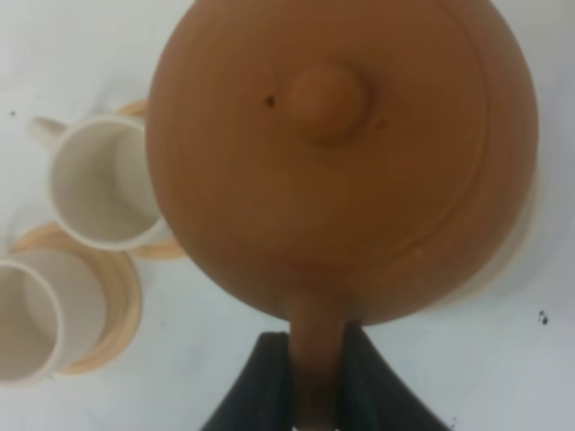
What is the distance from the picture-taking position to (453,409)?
0.773ft

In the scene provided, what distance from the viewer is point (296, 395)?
100 millimetres

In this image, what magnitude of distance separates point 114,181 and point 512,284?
0.577 ft

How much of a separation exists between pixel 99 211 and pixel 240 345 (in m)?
0.087

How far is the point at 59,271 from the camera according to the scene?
23.2 centimetres

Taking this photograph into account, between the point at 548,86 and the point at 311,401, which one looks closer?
the point at 311,401

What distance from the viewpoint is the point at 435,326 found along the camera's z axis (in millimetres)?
236

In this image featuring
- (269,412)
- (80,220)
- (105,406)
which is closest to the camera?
(269,412)

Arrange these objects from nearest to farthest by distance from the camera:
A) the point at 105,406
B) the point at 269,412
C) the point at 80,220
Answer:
the point at 269,412, the point at 80,220, the point at 105,406

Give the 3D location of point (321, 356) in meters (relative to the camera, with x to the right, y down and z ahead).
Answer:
(0.007, 0.025, 0.100)

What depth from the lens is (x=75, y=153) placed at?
0.749ft

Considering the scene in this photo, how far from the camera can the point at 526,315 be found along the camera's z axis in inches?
9.03

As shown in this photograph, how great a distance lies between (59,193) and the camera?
0.733 ft

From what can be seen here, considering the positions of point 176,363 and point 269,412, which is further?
point 176,363

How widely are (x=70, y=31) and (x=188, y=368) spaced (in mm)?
169

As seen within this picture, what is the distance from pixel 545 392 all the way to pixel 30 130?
0.262 m

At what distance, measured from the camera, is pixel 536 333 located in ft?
0.751

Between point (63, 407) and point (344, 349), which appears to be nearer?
point (344, 349)

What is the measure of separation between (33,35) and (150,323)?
15.0 cm

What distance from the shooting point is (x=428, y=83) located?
0.420 ft

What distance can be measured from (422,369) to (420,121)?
0.144 metres

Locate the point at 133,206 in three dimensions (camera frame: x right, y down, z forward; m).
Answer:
(-0.067, -0.006, 0.240)

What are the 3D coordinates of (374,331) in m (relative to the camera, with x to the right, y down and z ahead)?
(0.040, 0.050, 0.241)
